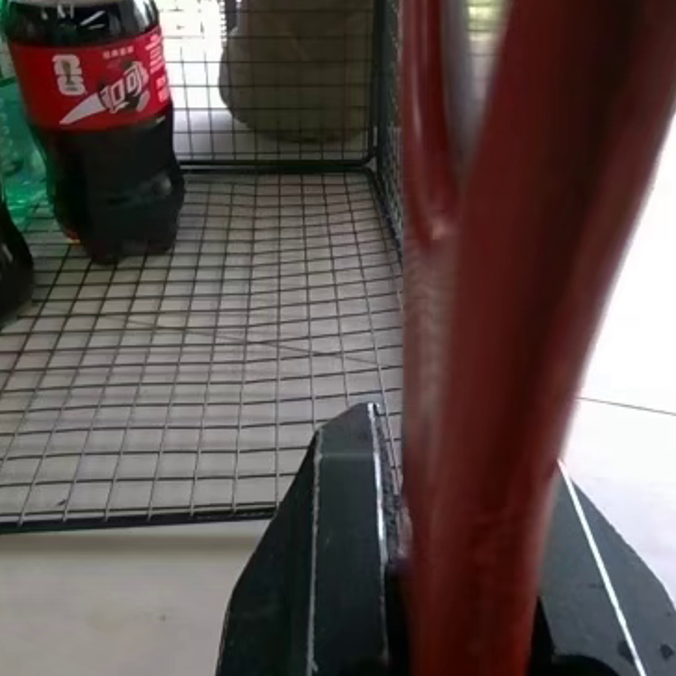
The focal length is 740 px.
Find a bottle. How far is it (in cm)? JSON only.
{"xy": [80, 13], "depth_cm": 26.7}
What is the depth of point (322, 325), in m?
0.299
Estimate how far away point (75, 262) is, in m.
0.336
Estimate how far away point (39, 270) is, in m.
0.330
